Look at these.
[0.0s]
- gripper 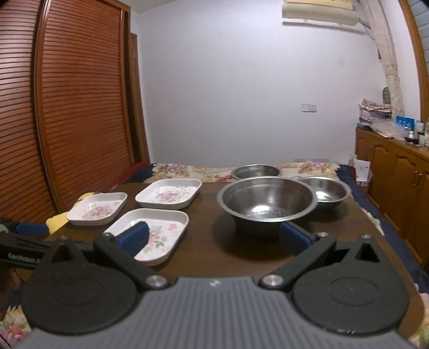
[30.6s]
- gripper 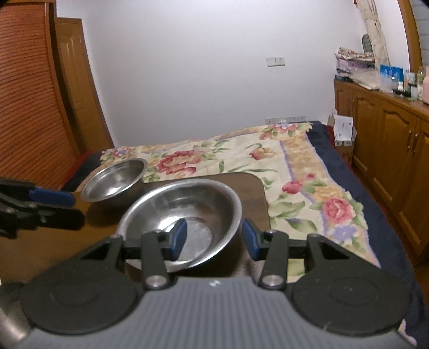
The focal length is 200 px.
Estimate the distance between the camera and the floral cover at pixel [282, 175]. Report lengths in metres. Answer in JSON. {"estimate_m": 0.78}
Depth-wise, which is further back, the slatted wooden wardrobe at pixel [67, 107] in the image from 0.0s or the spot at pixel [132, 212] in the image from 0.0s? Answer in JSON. {"estimate": "slatted wooden wardrobe at pixel [67, 107] in the image from 0.0s"}
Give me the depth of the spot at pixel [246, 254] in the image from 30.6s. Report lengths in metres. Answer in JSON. {"estimate_m": 0.18}
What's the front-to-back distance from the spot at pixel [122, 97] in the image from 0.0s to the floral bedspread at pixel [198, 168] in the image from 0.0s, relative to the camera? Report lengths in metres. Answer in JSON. {"estimate_m": 0.35}
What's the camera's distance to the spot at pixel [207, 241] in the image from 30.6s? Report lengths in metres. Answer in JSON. {"estimate_m": 0.19}
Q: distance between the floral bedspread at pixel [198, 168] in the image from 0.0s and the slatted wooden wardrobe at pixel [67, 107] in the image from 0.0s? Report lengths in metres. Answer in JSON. {"estimate_m": 1.07}
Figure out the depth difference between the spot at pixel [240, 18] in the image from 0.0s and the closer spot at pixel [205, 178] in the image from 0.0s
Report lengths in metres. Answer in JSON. {"estimate_m": 0.31}
